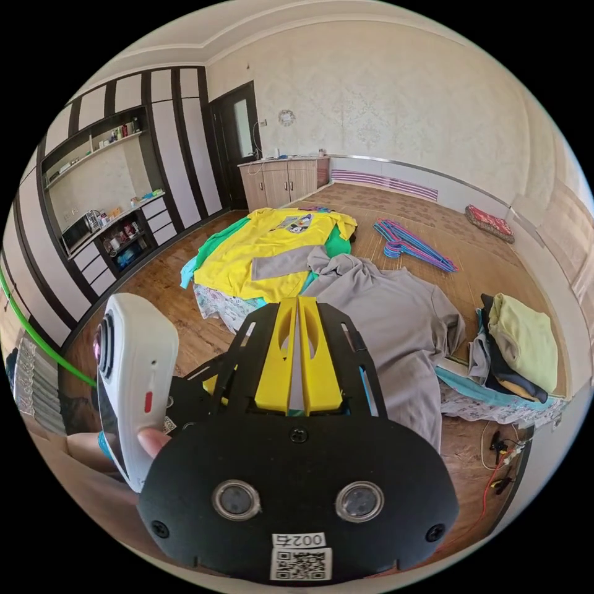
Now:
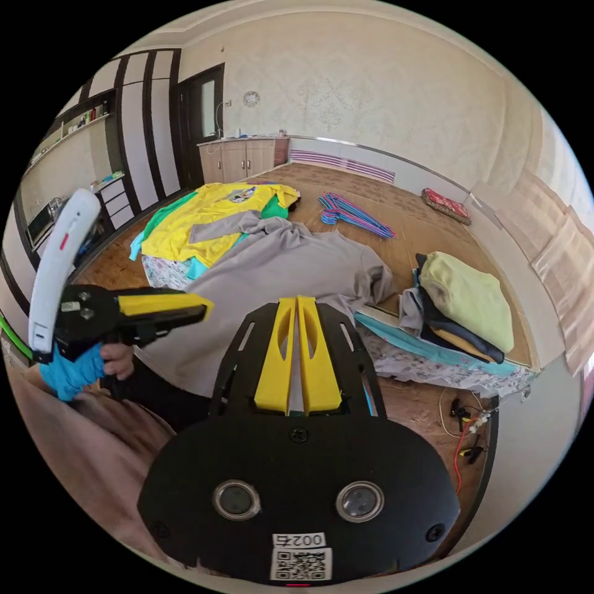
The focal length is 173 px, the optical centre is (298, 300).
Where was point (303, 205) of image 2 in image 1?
[361, 234]
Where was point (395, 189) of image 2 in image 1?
[439, 207]
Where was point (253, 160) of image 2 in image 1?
[296, 181]
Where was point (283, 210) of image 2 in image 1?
[346, 242]
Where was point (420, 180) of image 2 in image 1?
[462, 197]
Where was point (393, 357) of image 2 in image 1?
[454, 401]
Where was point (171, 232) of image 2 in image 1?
[227, 264]
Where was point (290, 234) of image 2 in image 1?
[362, 275]
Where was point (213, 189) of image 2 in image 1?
[265, 215]
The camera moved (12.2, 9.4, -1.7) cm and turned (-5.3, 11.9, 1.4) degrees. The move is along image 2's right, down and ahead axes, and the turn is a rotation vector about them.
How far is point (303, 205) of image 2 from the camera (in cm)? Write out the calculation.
Match in image 1: (361, 234)
Lens distortion: too large to triangulate
Depth ~ 90.1 cm
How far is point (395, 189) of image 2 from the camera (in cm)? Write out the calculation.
Match in image 1: (439, 207)
Lens distortion: too large to triangulate
Depth ~ 161.6 cm
